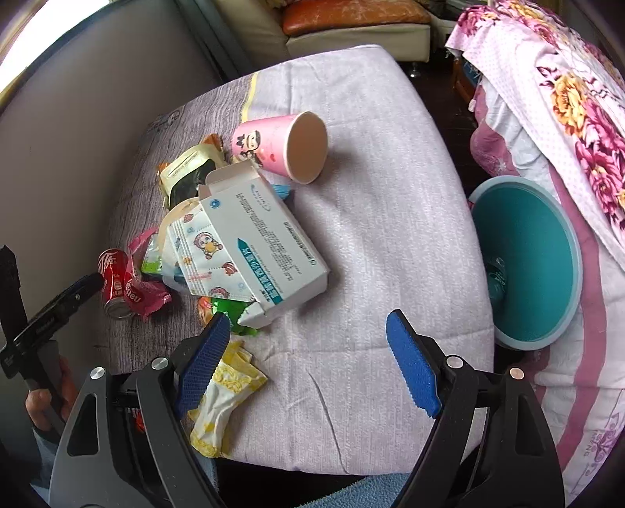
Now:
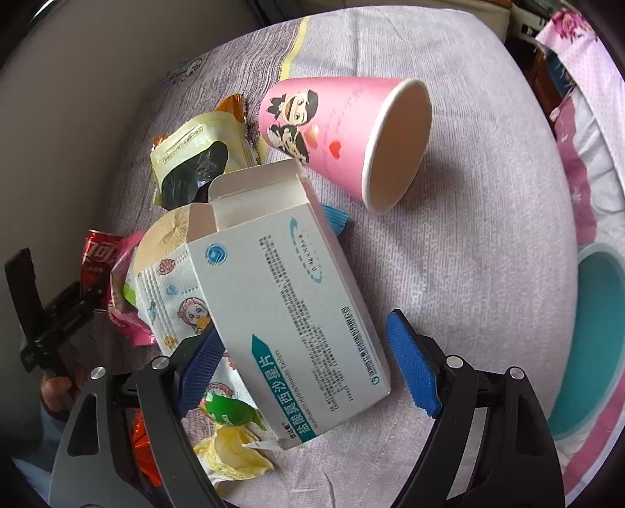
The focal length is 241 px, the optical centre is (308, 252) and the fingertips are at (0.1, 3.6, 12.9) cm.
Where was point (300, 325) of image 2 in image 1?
[262, 231]
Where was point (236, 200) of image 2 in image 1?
[221, 183]
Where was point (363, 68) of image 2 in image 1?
[294, 106]
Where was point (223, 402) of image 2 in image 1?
[221, 303]
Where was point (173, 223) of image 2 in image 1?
[187, 202]
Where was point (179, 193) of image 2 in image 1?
[182, 198]
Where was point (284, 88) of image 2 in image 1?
[243, 129]
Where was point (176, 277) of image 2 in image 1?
[194, 222]
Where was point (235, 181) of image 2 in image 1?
[219, 174]
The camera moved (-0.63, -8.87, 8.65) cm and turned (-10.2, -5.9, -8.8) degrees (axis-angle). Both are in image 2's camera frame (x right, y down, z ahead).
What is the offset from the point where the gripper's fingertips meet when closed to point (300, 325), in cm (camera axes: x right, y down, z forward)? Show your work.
In image 1: (262, 231)
Lens distortion: small
With the camera's turn undone = (262, 231) rotated by (10.2, 5.9, 8.8) degrees = (293, 182)
Parallax in y = 182 - 325 = -143 px
Pixels from centre = 182 - 252 = -70 px
Depth = (focal length · move down - pixels from centre · move ahead) / parallax = (241 · (-8.87) - (-70) · 8.65) / (-143) = (-2137.67 - (-605.5)) / (-143) = -1532.17 / (-143) = 10.7 cm
Right of the camera ≈ -0.4 cm
Down from the camera ≈ 3.4 cm
From the fingertips = (right, down, depth) - fingertips = (-0.4, 3.4, 10.7) - (0.1, 3.6, 12.9) = (-0.5, -0.2, -2.2) cm
Would the fingertips close on that exact spot? yes
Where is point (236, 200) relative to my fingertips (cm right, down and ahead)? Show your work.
In image 1: (221, 183)
Lens distortion: too large to triangulate
Estimated depth ≈ 11.2 cm
Right of the camera ≈ -3.5 cm
Down from the camera ≈ -2.5 cm
From the fingertips = (right, down, depth) - fingertips = (-3.5, -2.5, 11.2) - (0.1, 3.6, 12.9) = (-3.6, -6.1, -1.7) cm
Would the fingertips close on that exact spot? no
